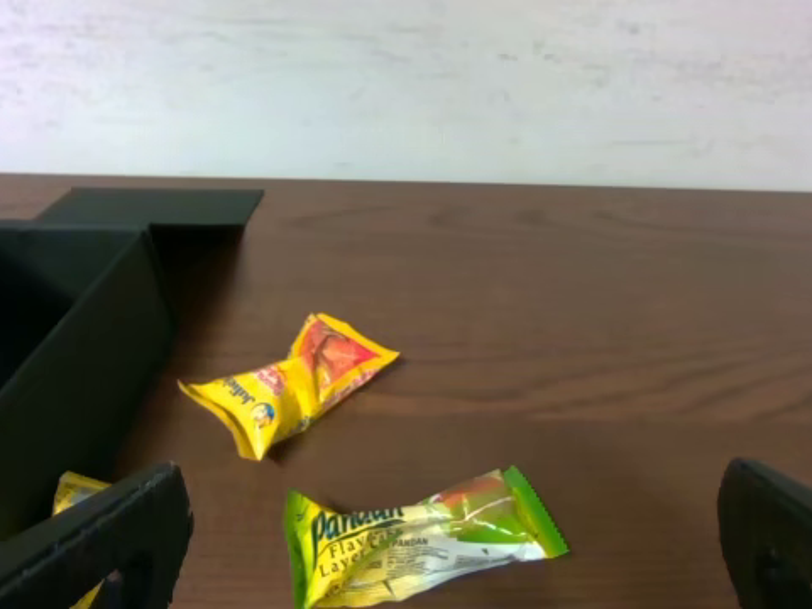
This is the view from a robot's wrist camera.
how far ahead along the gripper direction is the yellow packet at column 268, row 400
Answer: Around 6.7 in forward.
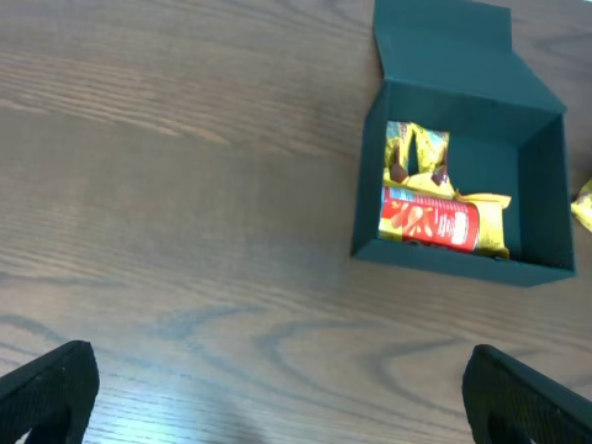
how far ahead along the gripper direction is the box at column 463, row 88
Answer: Around 14.8 in forward.
